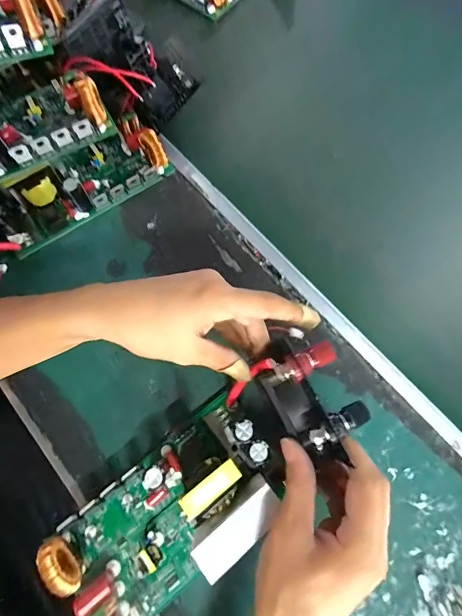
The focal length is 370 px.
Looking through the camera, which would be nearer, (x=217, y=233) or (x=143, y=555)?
(x=143, y=555)

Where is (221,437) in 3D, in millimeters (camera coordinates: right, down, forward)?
(-9, 111, 329)

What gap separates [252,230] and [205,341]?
0.17m

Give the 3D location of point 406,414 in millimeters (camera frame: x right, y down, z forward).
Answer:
(156, 94, 345)

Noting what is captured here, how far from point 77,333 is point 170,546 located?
186mm

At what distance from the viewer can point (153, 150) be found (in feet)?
1.22

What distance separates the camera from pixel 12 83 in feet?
1.41

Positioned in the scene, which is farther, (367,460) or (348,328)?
(348,328)

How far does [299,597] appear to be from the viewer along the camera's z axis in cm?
22.6

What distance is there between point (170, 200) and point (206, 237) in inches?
2.38

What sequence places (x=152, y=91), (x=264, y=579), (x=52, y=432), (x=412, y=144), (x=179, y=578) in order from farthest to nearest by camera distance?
(x=412, y=144)
(x=152, y=91)
(x=52, y=432)
(x=179, y=578)
(x=264, y=579)

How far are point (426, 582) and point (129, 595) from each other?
0.758 feet

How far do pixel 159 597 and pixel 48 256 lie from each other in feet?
1.06

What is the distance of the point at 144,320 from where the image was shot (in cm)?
25.8

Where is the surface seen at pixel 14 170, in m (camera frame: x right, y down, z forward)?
(-0.201, -0.128, 0.328)

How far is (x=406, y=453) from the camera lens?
33.5 centimetres

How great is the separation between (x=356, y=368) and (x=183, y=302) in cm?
19.1

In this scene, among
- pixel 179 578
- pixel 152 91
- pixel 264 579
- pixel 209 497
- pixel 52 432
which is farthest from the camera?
pixel 152 91

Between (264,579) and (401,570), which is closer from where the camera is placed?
(264,579)

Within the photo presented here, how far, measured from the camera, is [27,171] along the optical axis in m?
0.34

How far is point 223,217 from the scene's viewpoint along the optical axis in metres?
0.40

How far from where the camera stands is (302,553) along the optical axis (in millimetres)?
236

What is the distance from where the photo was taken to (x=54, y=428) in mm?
335
